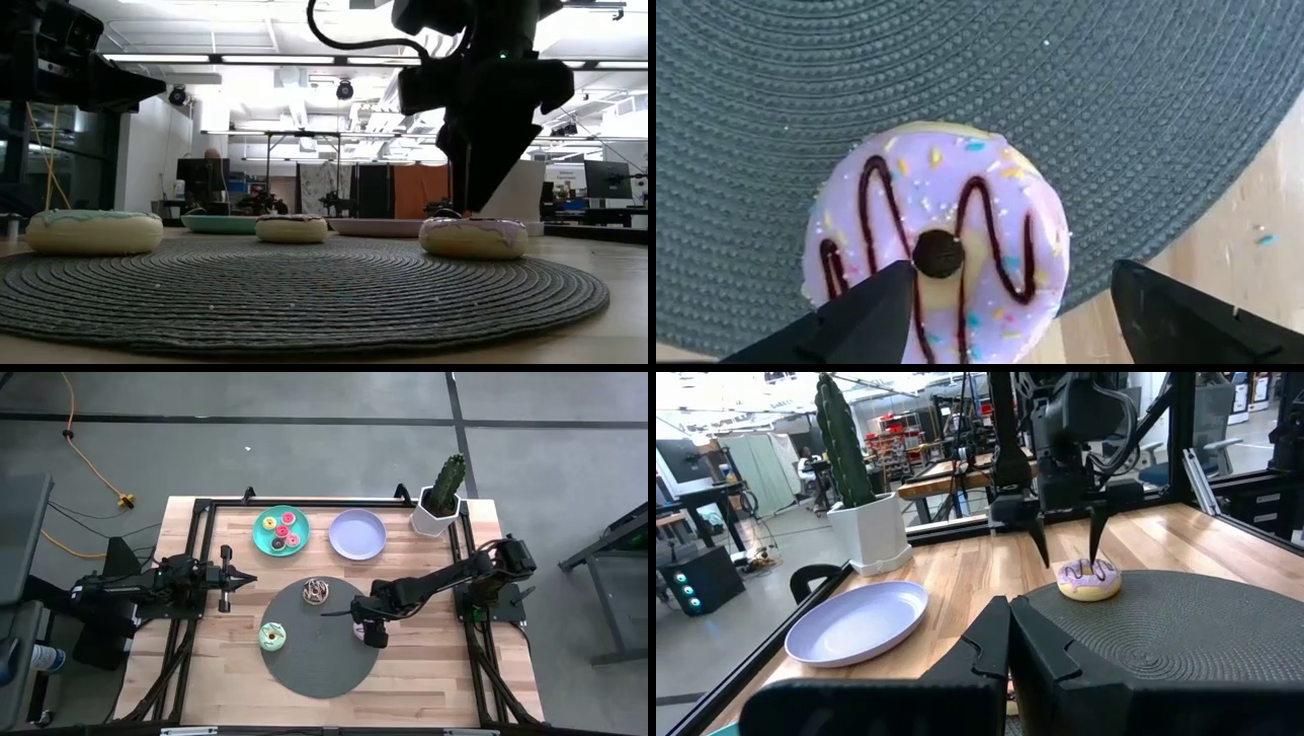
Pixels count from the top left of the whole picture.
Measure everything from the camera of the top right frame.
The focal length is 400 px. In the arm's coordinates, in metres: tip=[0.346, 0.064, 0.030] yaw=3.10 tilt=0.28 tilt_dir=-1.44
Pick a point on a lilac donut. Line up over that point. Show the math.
Lilac donut: at (937, 252)
Where the gripper would land: (1016, 265)
Error right in the picture ≈ -0.025 m
Error up in the picture ≈ 0.003 m
Picture right, in the arm's axes = (cos(yaw), sin(yaw)) = (cos(3.10), sin(3.10)) = (-0.999, 0.042)
Picture up, in the arm's axes = (-sin(yaw), cos(yaw)) = (-0.042, -0.999)
Move = error right × picture right + error up × picture up = -0.025 × (-0.999, 0.042) + 0.003 × (-0.042, -0.999) = (0.025, -0.004) m
Goal = tip + move = (0.346, 0.064) + (0.025, -0.004) = (0.371, 0.060) m
Length of the move = √(0.025² + (-0.004)²) = 0.025 m
Lined up before the move (within 0.02 m)? 0.025 ≥ 0.02, so no
